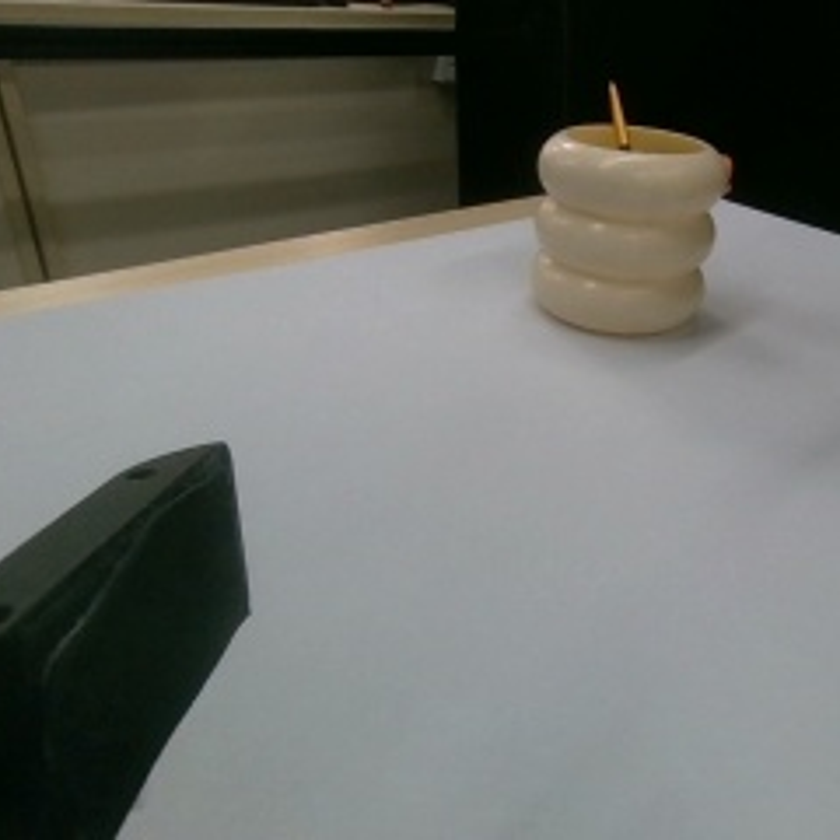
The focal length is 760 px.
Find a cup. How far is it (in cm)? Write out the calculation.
Pixel: (624, 225)
Endpoints: (538, 223), (713, 237)
Size in pixels = √((713 - 538)² + (237 - 223)²) = 176 px
Real size ≈ 9.5 cm
Distance = focal length × real size / size in pixels = 760 × 9.5 / 176 = 41.0 cm
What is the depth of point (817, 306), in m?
0.496
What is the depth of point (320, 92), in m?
1.642
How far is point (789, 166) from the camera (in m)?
1.099
